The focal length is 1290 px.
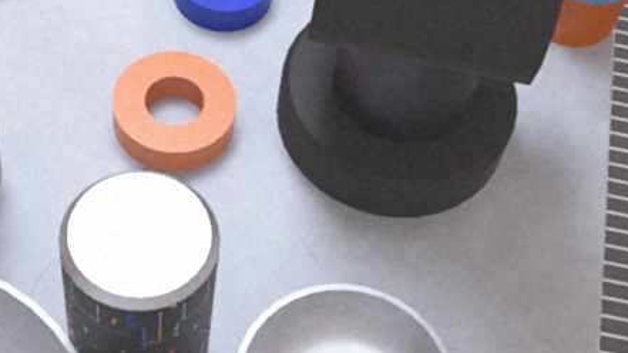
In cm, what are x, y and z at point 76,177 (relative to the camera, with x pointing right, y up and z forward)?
(-12.5, 0.0, 67.9)

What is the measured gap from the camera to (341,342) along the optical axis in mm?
642

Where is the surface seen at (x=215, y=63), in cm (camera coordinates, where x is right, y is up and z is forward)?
(-5.5, 6.4, 72.9)

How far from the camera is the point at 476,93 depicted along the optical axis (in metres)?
0.696

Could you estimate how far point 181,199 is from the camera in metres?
0.538

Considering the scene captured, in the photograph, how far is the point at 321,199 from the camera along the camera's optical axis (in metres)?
0.690

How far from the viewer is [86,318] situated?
536 mm

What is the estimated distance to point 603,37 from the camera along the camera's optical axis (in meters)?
0.769

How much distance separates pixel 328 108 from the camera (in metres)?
0.679

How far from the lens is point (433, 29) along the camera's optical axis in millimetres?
577

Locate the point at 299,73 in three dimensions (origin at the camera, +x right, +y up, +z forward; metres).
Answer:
(-0.008, 0.055, 0.689)

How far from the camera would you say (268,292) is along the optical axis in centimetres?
65.7
